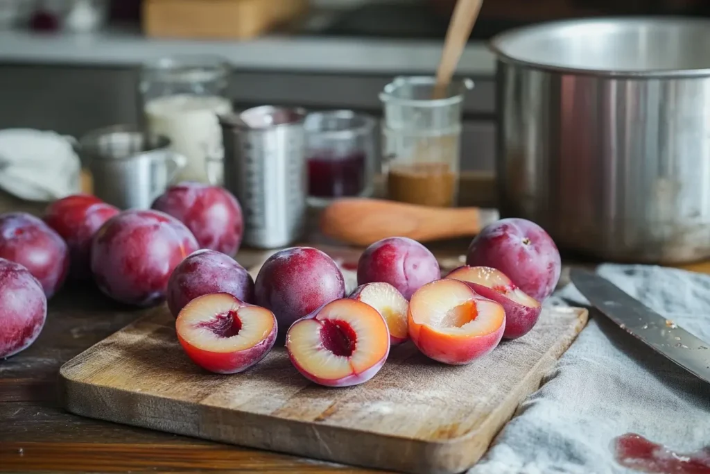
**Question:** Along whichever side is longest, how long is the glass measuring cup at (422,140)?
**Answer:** Around 93 mm

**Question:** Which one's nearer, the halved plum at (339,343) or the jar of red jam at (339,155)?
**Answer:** The halved plum

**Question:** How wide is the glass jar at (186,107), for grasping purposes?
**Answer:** Around 71 mm

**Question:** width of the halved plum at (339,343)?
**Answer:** Around 54 mm

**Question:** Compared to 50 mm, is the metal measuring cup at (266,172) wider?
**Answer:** Yes

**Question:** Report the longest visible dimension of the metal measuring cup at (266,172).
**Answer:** Around 97 mm

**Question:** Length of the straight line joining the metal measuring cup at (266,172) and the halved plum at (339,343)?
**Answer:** Around 229 mm

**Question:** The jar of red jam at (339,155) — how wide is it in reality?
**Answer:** Around 65 mm

